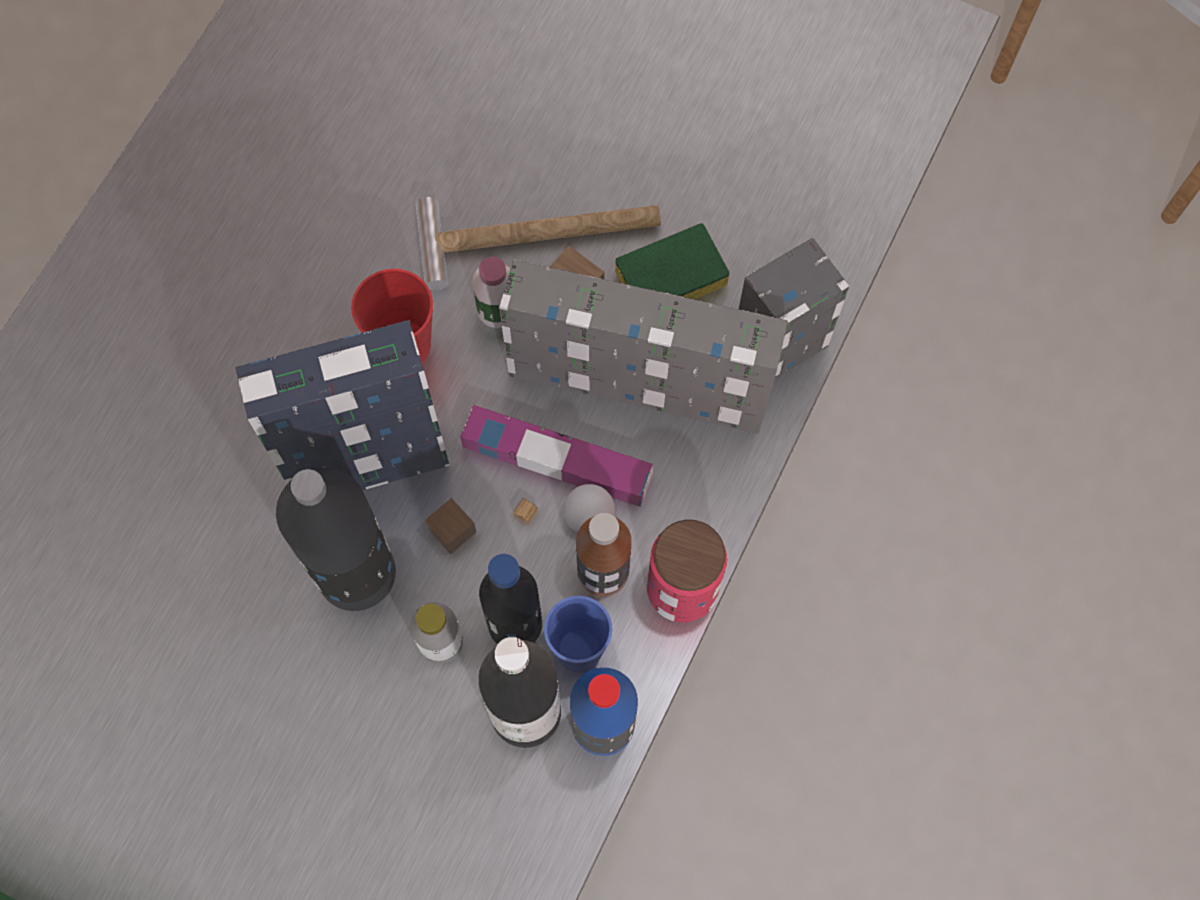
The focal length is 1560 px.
### Which sits closer to the camera, the hammer or the jar, in this frame?
the jar

### How much jaw opening does the jar require?
approximately 0.08 metres

### How far is the jar at x=686, y=570 away from the block at x=525, y=511?
approximately 0.23 metres

